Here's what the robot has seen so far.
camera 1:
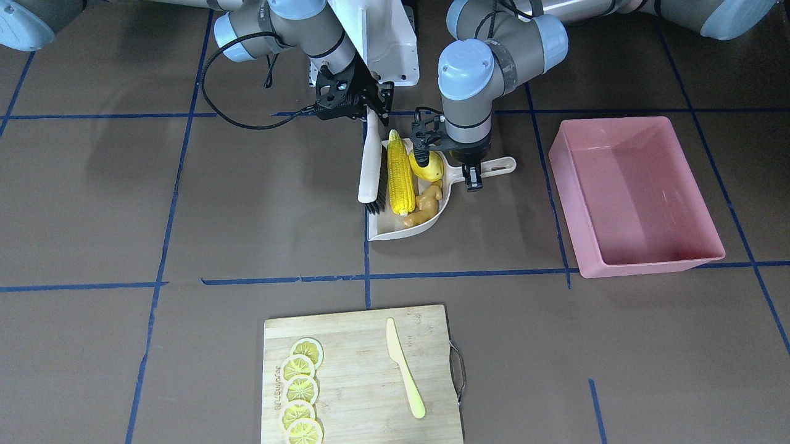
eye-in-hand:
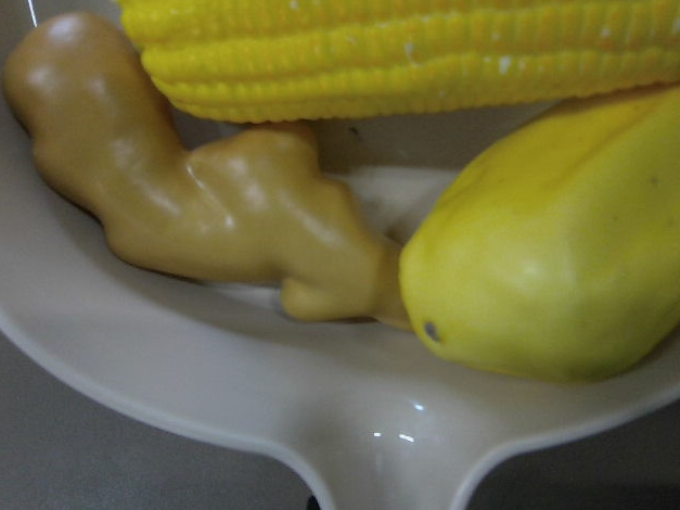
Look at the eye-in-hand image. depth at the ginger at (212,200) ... 14 cm
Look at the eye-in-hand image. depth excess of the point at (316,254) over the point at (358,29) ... 3 cm
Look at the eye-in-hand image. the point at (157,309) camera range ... 14 cm
